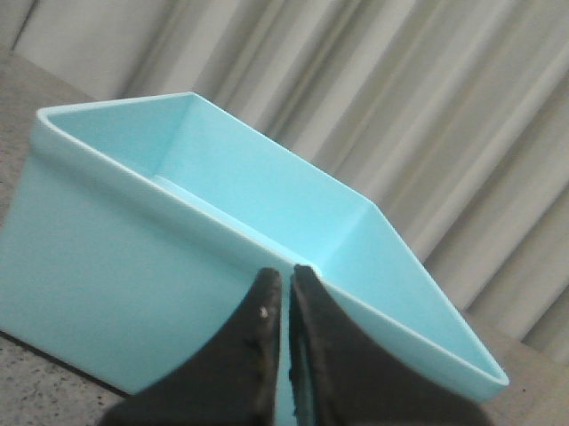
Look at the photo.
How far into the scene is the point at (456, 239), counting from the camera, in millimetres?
755 millimetres
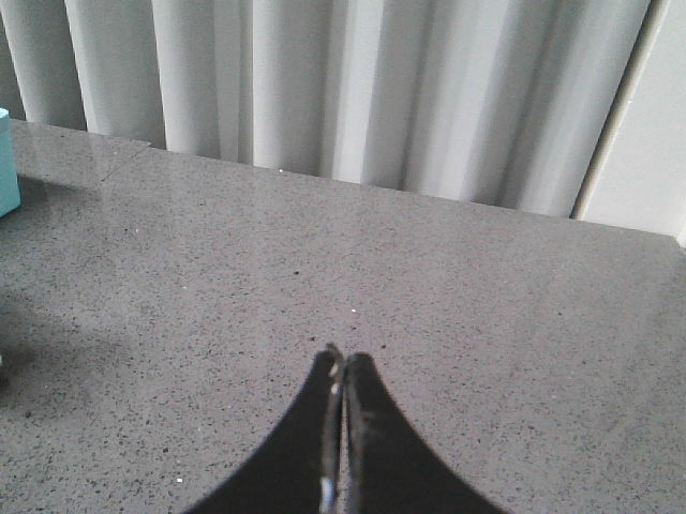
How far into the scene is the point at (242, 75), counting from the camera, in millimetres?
669 millimetres
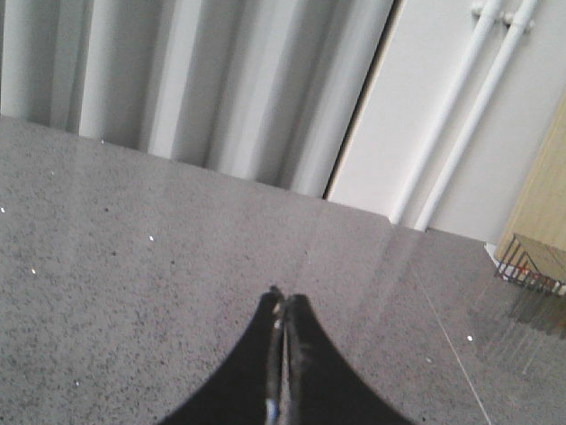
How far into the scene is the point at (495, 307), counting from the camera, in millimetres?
602 millimetres
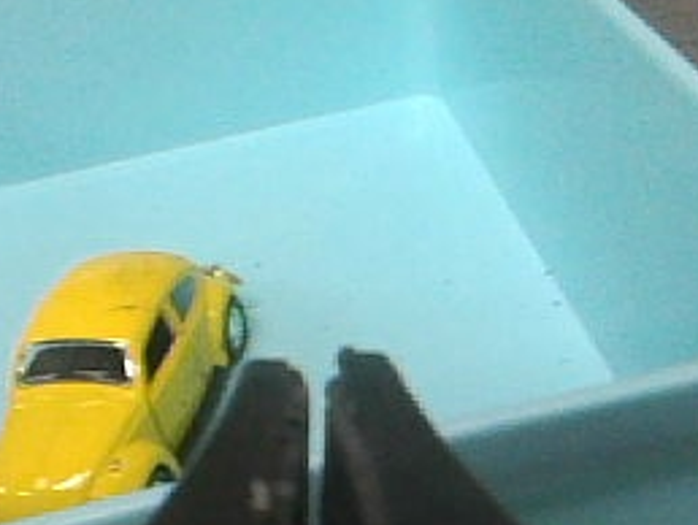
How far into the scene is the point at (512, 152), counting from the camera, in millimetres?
386 millimetres
